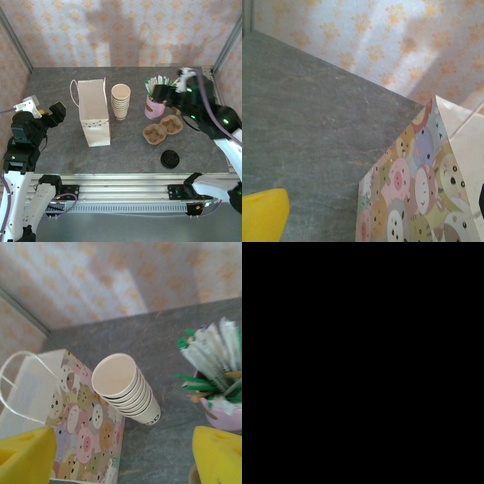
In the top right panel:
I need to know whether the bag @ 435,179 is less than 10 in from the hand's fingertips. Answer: Yes.
